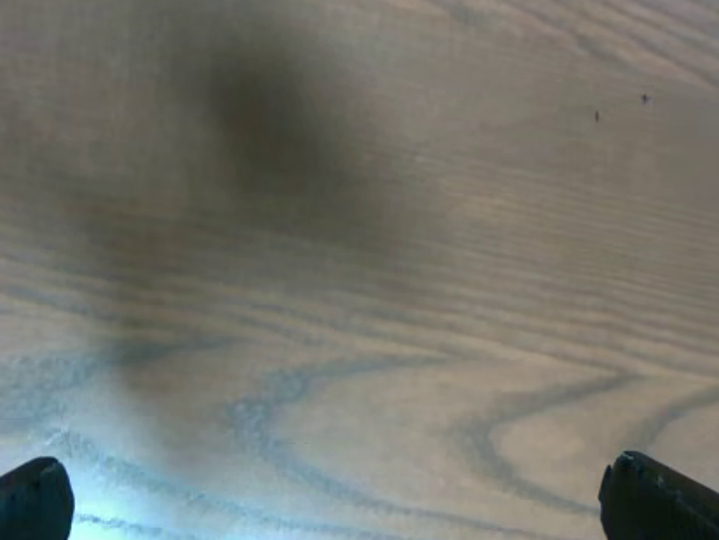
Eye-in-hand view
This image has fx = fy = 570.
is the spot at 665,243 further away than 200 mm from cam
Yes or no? Yes.
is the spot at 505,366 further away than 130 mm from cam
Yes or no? Yes.
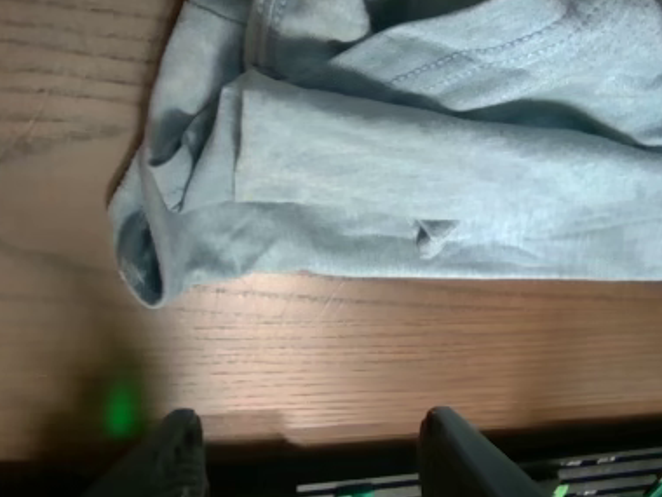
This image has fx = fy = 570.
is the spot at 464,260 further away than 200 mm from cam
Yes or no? Yes.
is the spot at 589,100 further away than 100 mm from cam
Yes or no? Yes.
